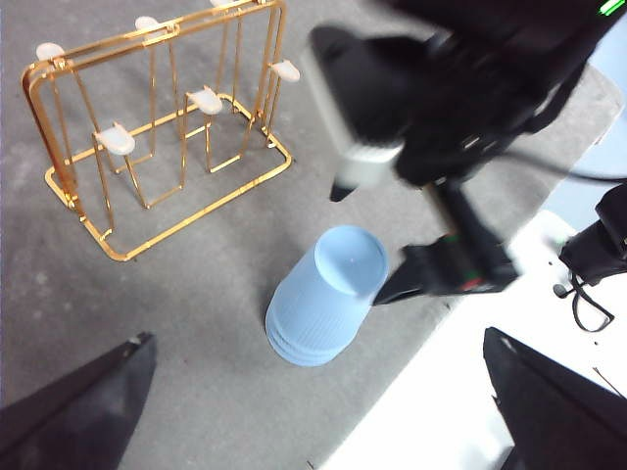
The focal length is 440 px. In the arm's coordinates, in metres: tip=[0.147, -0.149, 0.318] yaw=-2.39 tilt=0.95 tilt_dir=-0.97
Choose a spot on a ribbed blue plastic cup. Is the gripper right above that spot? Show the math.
Ribbed blue plastic cup: pixel (320, 304)
Where the gripper would land: (247, 466)
Gap right in the picture ≈ 0.038 m
Gap up in the picture ≈ 0.095 m
Picture right, in the arm's axes = (cos(yaw), sin(yaw)) = (cos(-2.39), sin(-2.39)) = (-0.731, -0.683)
Picture up, in the arm's axes = (-sin(yaw), cos(yaw)) = (0.683, -0.731)
Move = gap right · picture right + gap up · picture up = 0.038 · (-0.731, -0.683) + 0.095 · (0.683, -0.731) = (0.037, -0.095) m
Goal = tip + move = (0.147, -0.149) + (0.037, -0.095) = (0.184, -0.244) m
Length of the move = √(0.037² + (-0.095)²) = 0.102 m
Lined up (within 0.02 m)? 0.102 ≥ 0.02, so no
